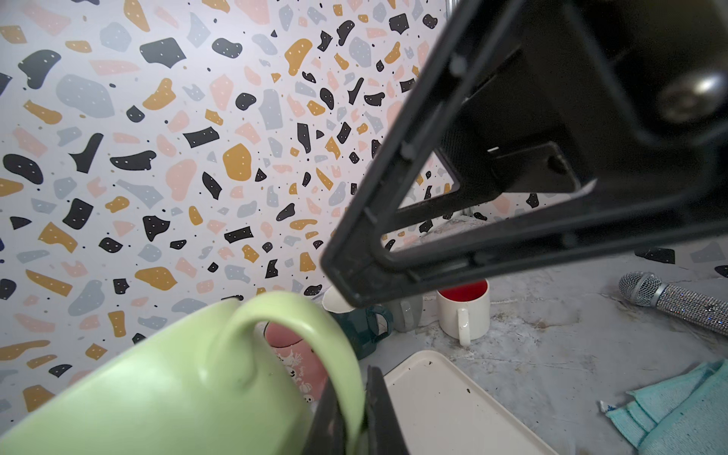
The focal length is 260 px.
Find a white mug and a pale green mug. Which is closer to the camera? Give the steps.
White mug: pixel (461, 315), depth ≈ 38.5 cm
Pale green mug: pixel (198, 392), depth ≈ 7.1 cm
Compare the depths: 7.1 < 38.5
Answer: pale green mug
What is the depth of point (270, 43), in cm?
49.3
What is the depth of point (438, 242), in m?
0.058
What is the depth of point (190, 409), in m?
0.069
